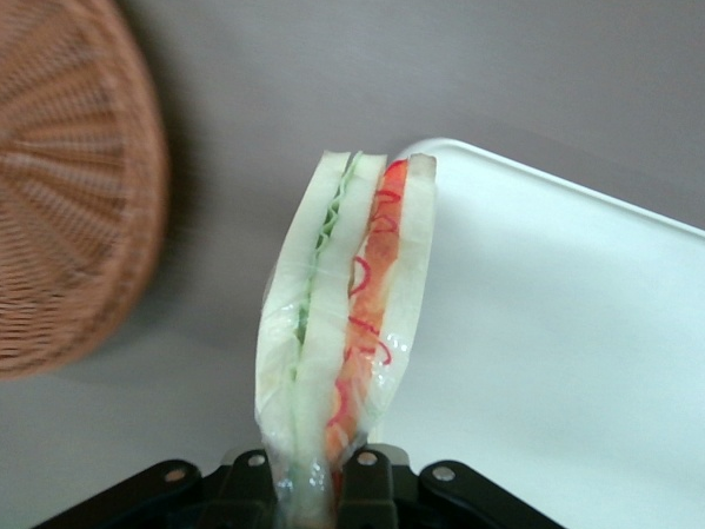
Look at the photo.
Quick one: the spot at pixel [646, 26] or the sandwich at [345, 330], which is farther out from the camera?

The spot at pixel [646, 26]

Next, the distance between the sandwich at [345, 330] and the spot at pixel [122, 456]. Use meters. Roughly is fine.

Roughly 0.33 meters

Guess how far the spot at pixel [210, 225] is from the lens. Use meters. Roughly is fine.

Roughly 0.31 meters

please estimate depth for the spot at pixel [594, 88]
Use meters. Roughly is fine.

Roughly 0.27 meters

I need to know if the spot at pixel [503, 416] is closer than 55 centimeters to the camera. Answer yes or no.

Yes

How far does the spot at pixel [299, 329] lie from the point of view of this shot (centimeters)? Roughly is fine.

Roughly 14 centimeters

